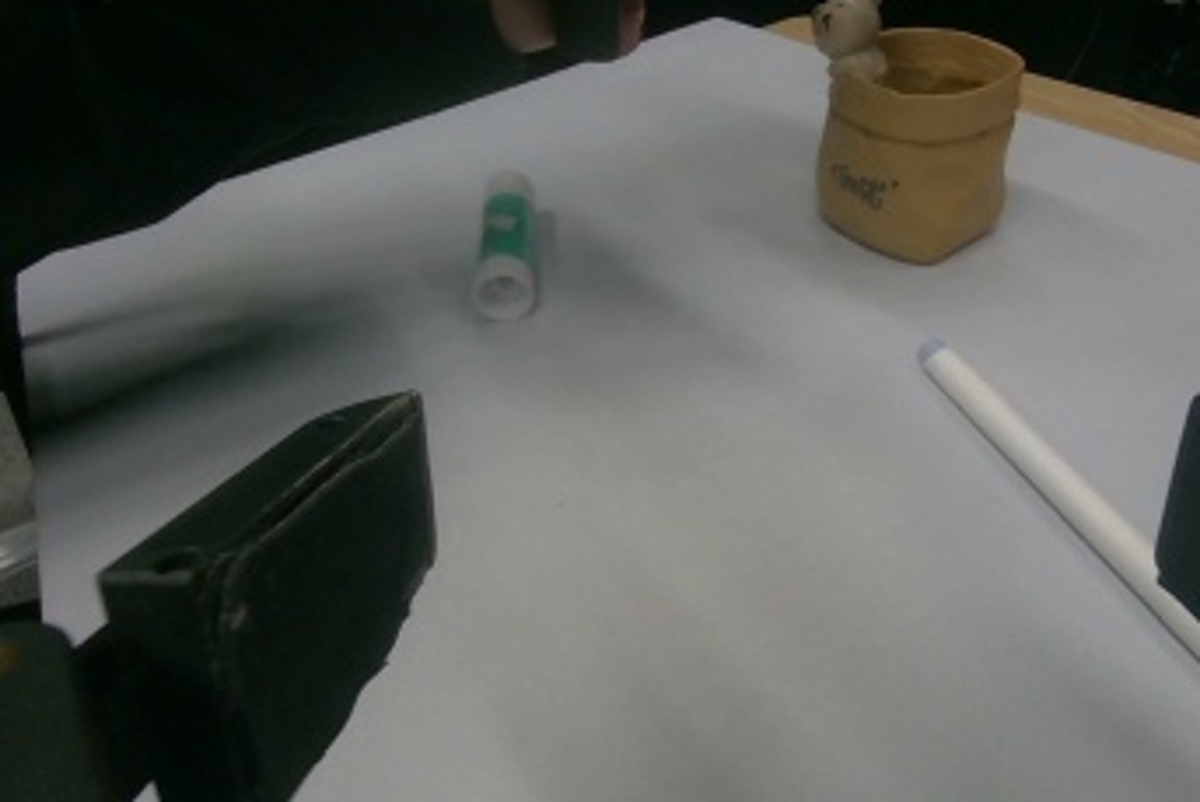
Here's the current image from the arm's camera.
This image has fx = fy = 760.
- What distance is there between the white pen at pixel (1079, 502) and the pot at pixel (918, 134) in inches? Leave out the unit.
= 6.0
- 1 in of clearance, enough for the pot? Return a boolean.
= false
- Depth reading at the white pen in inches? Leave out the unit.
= 8.7
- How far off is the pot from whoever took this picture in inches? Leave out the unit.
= 11.6
